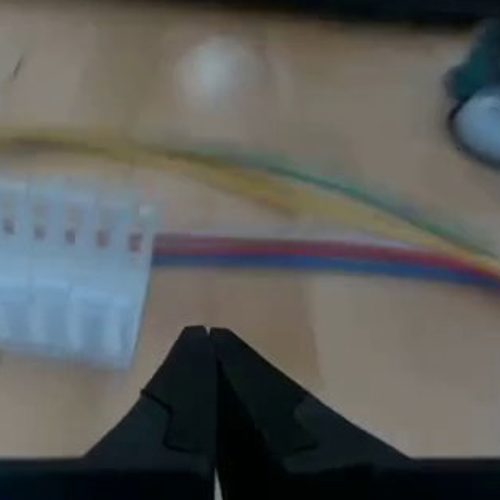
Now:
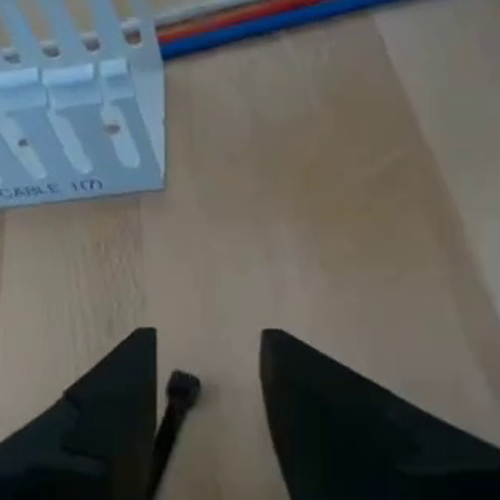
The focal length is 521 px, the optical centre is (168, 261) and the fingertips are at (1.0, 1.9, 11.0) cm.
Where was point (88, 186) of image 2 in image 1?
[73, 355]
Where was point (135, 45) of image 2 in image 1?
[135, 251]
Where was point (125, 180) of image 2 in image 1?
[102, 358]
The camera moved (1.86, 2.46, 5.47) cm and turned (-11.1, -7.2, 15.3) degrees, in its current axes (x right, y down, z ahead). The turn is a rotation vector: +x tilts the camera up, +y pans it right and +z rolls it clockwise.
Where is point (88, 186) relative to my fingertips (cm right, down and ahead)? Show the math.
In image 1: (73, 355)
Lens distortion: small
Corrected for the turn = (73, 355) rotated by (11.1, 7.2, -15.3) degrees = (154, 266)
Shift in y = 266 - 186 = 80 px
Pixels from centre = 266 - 261 = 5 px
Depth = (focal length × move down - pixels from centre × move ahead) / shift = (521 × 2.46 - 5 × 5.47) / 80 = (1281.66 - 27.35) / 80 = 1254.31 / 80 = 15.7 cm
Right of the camera = (x - centre x) × depth / focal length = (88 - 168) × 15.7 / 521 = -2.4 cm
Down from the camera = (y - centre y) × depth / focal length = (186 - 261) × 15.7 / 521 = -2.3 cm
Offset = (right, down, depth) - fingertips = (-2.4, -2.3, 15.7) - (1.0, 1.9, 11.0) = (-3.4, -4.2, 4.7) cm
Between the fingers? no
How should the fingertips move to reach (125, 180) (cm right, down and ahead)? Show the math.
In image 1: (102, 358)
Lens distortion: small
Corrected for the turn = (102, 358) rotated by (11.1, 7.2, -15.3) degrees = (182, 262)
Shift in y = 262 - 180 = 82 px
Pixels from centre = 262 - 261 = 1 px
Depth = (focal length × move down - pixels from centre × move ahead) / shift = (521 × 2.46 - 1 × 5.47) / 82 = (1281.66 - 5.47) / 82 = 1276.19 / 82 = 15.6 cm
Right of the camera = (x - centre x) × depth / focal length = (125 - 168) × 15.6 / 521 = -1.3 cm
Down from the camera = (y - centre y) × depth / focal length = (180 - 261) × 15.6 / 521 = -2.4 cm
Offset = (right, down, depth) - fingertips = (-1.3, -2.4, 15.6) - (1.0, 1.9, 11.0) = (-2.3, -4.3, 4.6) cm
Between the fingers? no
